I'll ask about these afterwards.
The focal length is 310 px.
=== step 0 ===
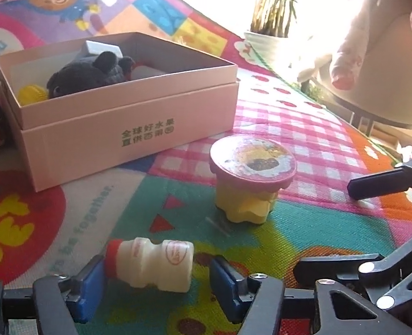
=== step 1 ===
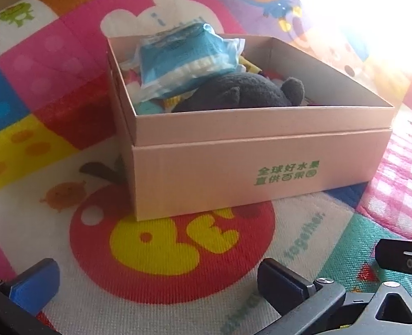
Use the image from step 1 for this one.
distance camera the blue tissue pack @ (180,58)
221 mm
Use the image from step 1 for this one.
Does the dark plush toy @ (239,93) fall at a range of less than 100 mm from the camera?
no
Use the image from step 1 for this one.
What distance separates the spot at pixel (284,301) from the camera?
114 mm
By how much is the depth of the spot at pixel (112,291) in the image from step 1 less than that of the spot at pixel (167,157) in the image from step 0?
119 mm
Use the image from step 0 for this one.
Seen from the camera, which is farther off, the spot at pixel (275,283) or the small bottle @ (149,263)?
the small bottle @ (149,263)
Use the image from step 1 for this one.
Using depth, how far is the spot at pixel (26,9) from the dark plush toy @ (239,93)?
321 mm
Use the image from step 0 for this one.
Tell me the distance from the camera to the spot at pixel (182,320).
139 mm
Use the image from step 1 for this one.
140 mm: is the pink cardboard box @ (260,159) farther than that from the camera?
yes
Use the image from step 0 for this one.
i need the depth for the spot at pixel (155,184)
228 mm
